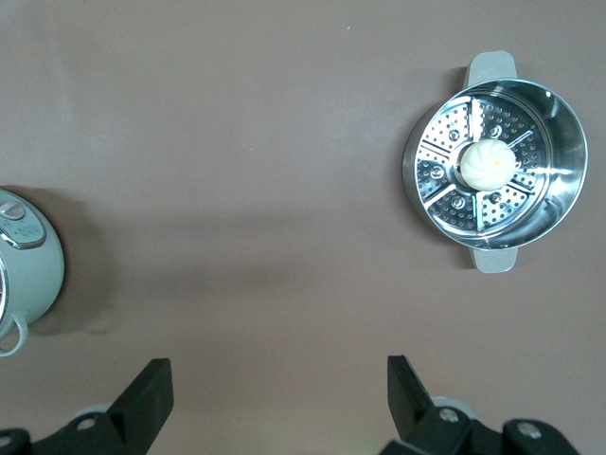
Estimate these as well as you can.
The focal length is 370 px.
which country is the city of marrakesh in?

morocco

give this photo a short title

kitchenware below a robot gripper

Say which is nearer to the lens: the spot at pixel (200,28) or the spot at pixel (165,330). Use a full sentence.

Checking the spot at pixel (200,28) against the spot at pixel (165,330), the one with less depth is the spot at pixel (200,28).

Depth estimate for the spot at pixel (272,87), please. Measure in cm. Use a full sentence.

The distance between the lens and the spot at pixel (272,87) is 57.0 cm.

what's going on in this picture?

a black two-fingered gripper is over a plain grey-brown surface with a shiny metal steamer basket holding a round white item, and a pale blue-green appliance is partly in view on the left.

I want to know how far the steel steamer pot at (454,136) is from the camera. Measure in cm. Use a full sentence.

Seen from the camera, the steel steamer pot at (454,136) lies at a depth of 57.2 cm.

